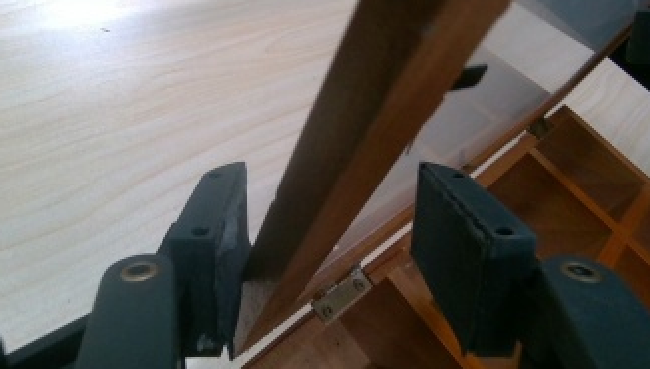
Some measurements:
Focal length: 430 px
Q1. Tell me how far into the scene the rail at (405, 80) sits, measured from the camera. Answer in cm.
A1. about 4.7 centimeters

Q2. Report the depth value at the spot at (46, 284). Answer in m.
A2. about 0.160 meters

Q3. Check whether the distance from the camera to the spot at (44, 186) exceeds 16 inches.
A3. no

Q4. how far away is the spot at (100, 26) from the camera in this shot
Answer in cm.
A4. about 24.0 centimeters

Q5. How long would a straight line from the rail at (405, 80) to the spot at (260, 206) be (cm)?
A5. about 17.5 centimeters

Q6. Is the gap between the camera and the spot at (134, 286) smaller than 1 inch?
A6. no

